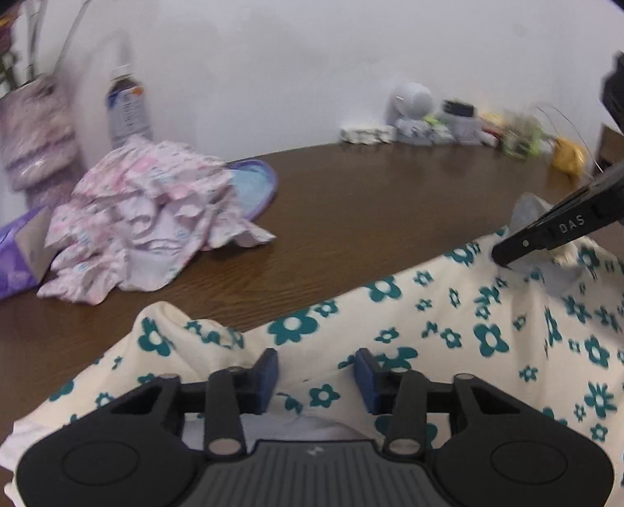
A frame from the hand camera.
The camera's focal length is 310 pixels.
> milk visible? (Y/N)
N
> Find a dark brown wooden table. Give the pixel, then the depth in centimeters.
x=357, y=202, 34.7 centimetres
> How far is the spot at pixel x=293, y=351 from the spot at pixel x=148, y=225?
18.6 centimetres
